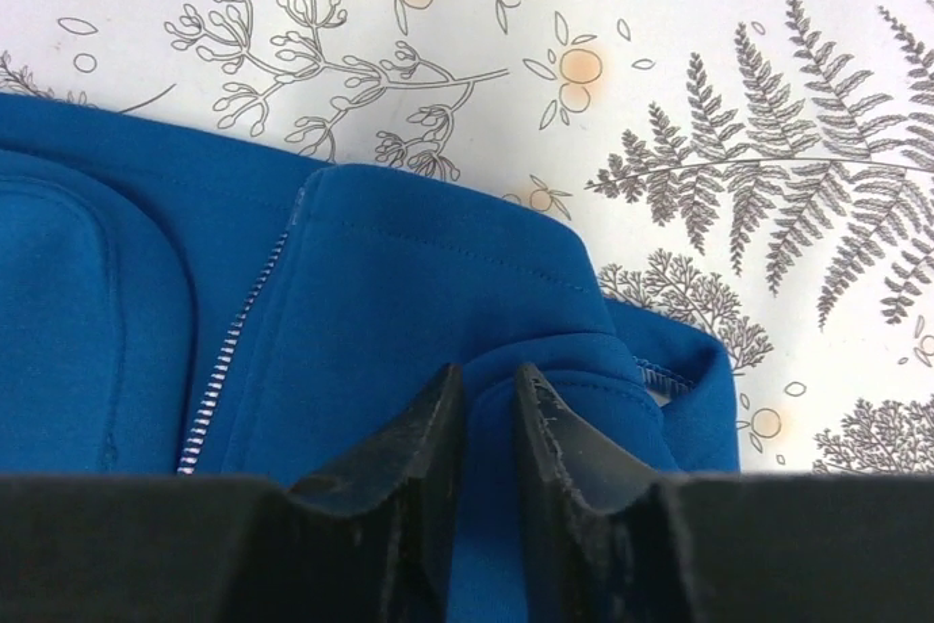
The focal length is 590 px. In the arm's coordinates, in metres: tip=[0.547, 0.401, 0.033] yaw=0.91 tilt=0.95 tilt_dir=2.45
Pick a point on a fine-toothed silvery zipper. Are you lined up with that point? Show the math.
Fine-toothed silvery zipper: pixel (199, 430)
Where the gripper would land, going straight down: (486, 376)
Gap right in the picture ≈ -0.077 m
Gap up in the picture ≈ -0.015 m
Picture right, in the arm's axes = (cos(yaw), sin(yaw)) = (cos(0.91), sin(0.91)) = (0.614, 0.790)
Picture up, in the arm's axes = (-sin(yaw), cos(yaw)) = (-0.790, 0.614)
Move = gap right * picture right + gap up * picture up = -0.077 * (0.614, 0.790) + (-0.015) * (-0.790, 0.614) = (-0.035, -0.070) m
Goal = tip + move = (0.547, 0.401) + (-0.035, -0.070) = (0.512, 0.331) m
Length of the move = sqrt((-0.035)^2 + (-0.070)^2) = 0.078 m
Lined up (within 0.02 m)? 0.078 >= 0.02, so no
